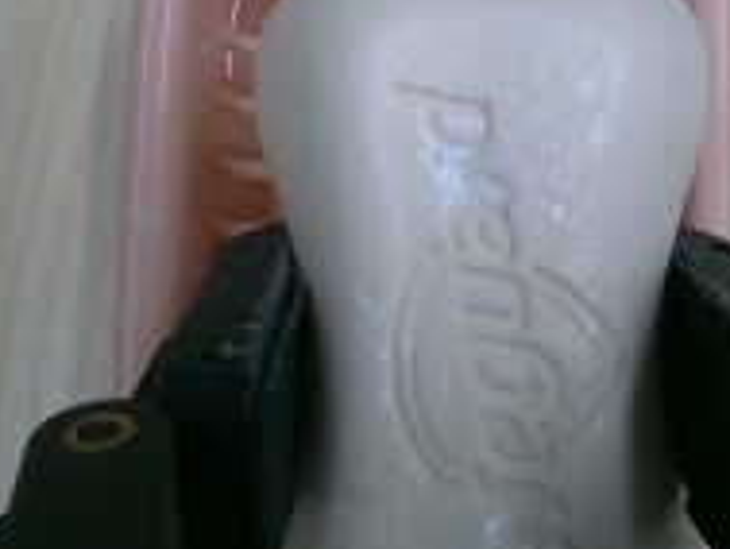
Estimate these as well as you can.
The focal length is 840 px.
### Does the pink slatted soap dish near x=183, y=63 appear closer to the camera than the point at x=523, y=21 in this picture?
nope

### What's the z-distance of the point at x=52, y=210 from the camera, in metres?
0.148

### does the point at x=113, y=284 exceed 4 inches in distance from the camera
yep

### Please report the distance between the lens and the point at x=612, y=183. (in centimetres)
7.5

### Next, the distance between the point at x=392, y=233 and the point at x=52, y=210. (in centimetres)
9.4

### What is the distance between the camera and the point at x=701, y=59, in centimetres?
8.1

